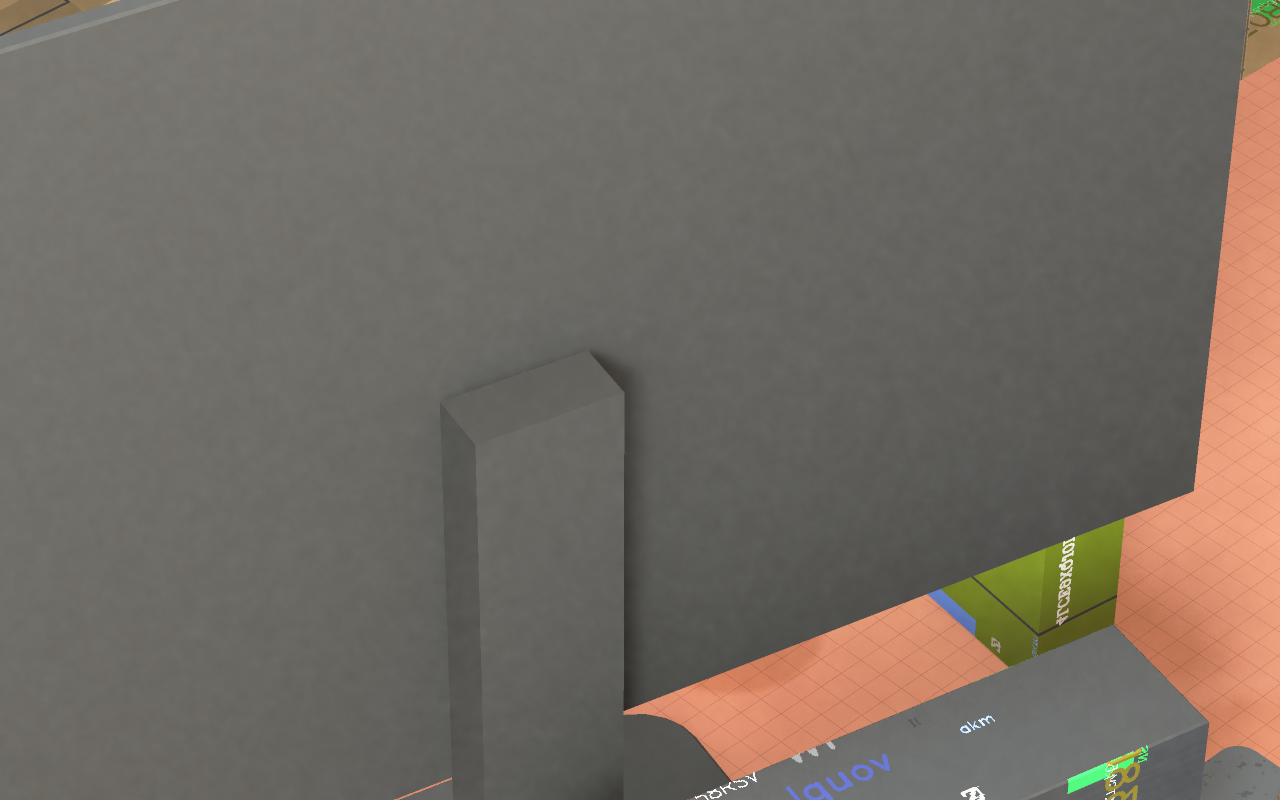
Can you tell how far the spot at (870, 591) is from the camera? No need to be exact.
around 1.6 metres
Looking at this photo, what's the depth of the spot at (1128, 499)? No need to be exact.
around 1.6 metres
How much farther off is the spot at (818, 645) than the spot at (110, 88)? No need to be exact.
around 0.5 metres
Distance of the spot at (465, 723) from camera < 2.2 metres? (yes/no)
yes
